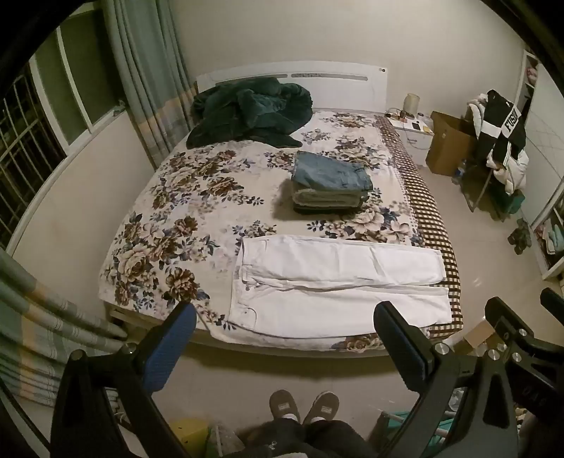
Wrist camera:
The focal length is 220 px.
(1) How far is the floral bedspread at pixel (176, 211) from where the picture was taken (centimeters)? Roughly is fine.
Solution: Roughly 106 cm from the viewpoint.
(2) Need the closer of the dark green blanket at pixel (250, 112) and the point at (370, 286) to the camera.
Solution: That's the point at (370, 286).
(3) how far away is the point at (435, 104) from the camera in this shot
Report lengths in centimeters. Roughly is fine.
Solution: Estimated at 154 cm.
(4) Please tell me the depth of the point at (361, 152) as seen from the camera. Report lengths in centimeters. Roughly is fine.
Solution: Close to 127 cm.
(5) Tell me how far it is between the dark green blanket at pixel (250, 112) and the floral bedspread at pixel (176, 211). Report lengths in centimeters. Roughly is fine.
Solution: Around 85 cm.
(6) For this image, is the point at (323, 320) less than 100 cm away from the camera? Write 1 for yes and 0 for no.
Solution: 1
